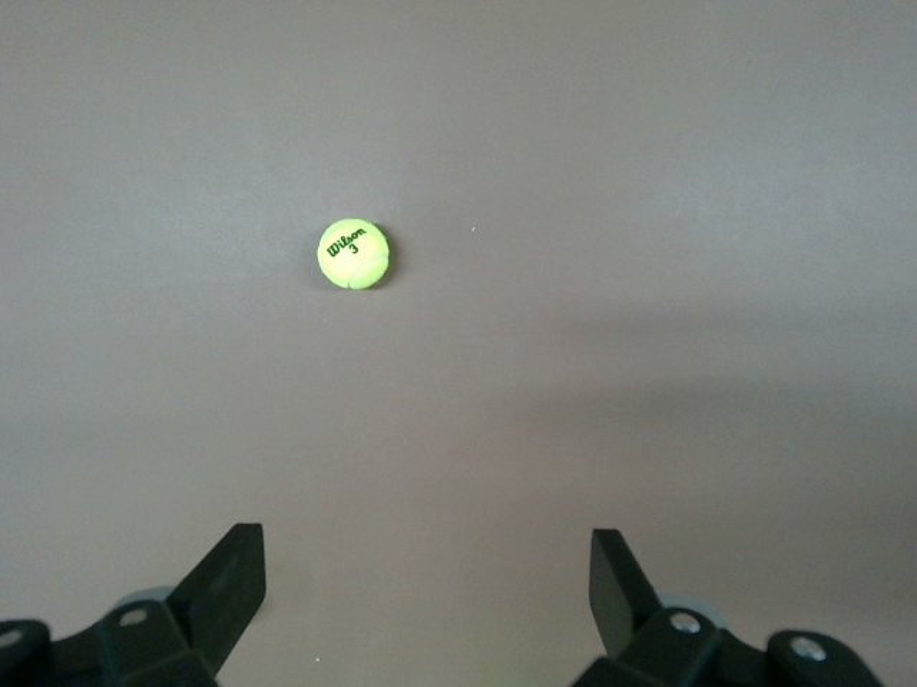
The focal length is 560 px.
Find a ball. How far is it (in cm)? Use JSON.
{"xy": [351, 246], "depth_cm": 51.7}
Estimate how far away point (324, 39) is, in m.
0.545
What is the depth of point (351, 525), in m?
0.624
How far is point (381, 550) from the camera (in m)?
0.629
